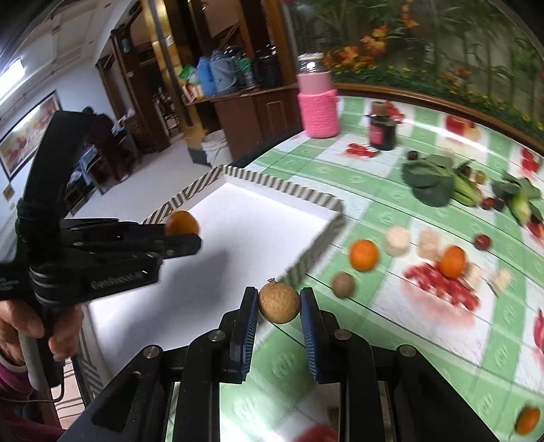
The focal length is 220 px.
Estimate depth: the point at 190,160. 2528 millimetres.
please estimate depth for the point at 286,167 Somewhere near 372 millimetres.
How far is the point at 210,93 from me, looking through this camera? The depth is 1477 millimetres.
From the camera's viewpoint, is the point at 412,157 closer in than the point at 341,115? Yes.
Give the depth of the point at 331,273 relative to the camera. Approximately 206 millimetres.
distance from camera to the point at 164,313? 203 millimetres.
